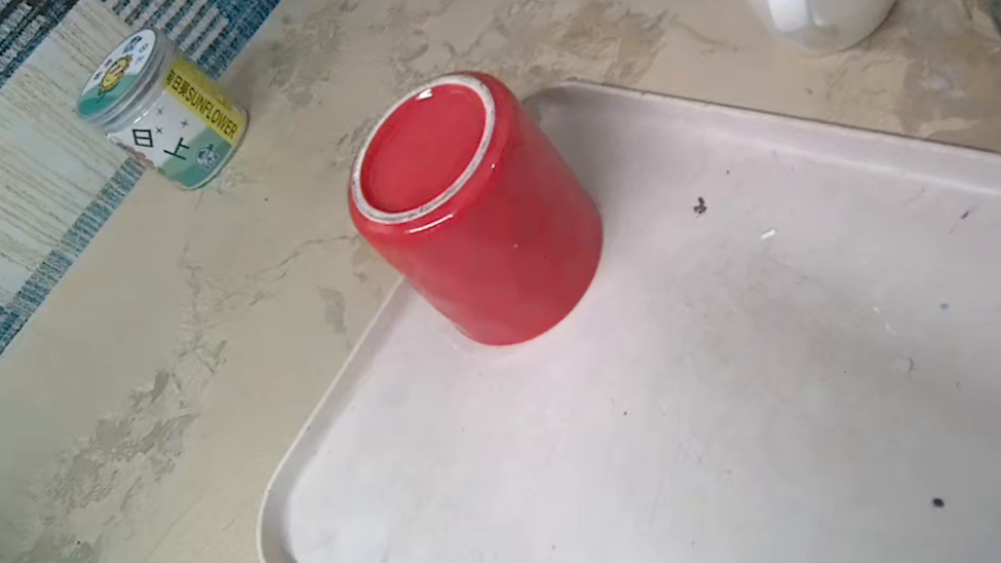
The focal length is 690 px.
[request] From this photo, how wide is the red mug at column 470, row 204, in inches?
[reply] 3.2 in
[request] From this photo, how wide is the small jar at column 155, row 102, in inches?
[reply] 2.9 in
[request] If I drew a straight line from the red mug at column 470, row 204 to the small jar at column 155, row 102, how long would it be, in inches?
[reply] 13.8 in
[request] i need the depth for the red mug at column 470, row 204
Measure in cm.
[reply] 26.6 cm
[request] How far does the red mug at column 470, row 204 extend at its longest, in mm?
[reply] 116 mm
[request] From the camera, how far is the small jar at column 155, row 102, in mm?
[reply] 499 mm
